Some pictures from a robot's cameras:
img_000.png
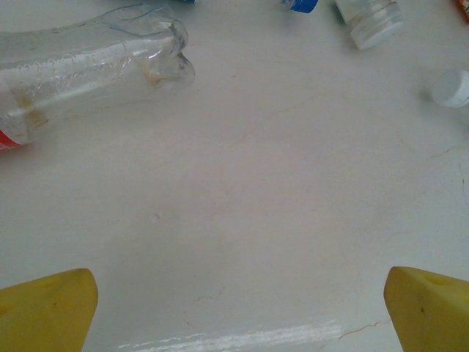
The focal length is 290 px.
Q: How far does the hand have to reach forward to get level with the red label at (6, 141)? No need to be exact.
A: Roughly 8 centimeters.
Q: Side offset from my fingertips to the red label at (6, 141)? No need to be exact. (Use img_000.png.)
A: Close to 13 centimeters to the left.
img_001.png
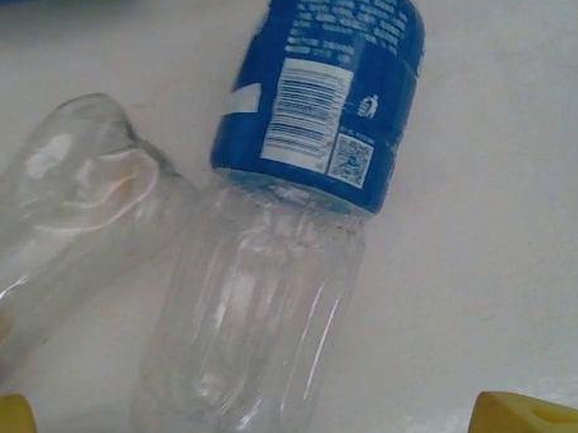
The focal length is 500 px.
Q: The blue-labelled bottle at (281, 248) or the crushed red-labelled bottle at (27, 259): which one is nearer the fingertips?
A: The blue-labelled bottle is the closer one.
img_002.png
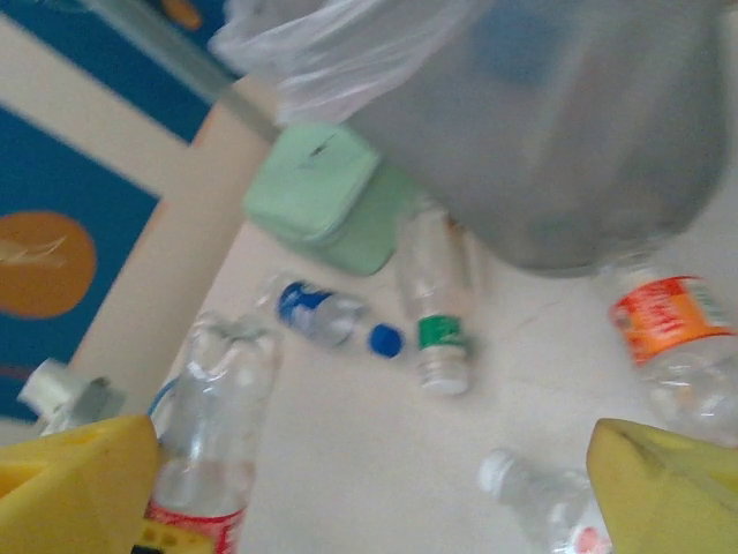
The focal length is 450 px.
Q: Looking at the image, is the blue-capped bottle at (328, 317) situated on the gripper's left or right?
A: I'd say left.
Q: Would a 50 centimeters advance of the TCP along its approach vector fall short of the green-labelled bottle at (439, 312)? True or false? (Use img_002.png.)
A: False
